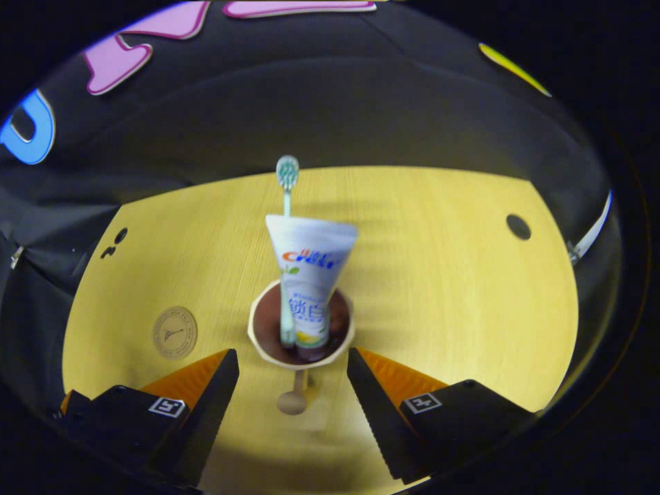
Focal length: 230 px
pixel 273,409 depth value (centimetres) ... 18
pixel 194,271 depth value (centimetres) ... 30
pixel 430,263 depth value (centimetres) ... 26
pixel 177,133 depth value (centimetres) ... 24
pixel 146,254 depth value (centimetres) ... 33
